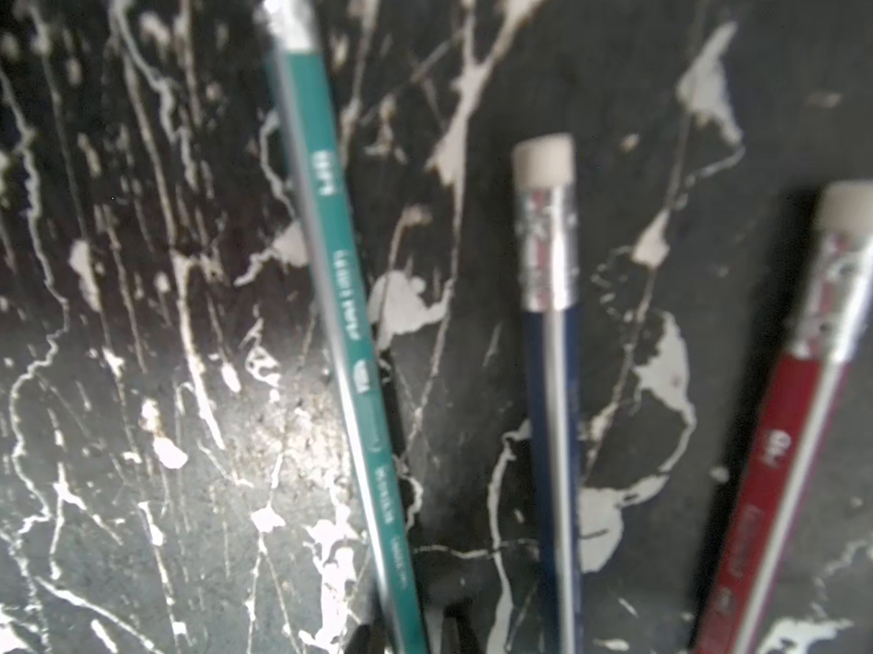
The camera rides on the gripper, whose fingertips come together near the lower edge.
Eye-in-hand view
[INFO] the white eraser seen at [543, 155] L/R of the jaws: right
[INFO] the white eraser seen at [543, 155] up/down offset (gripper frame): 8.7 cm up
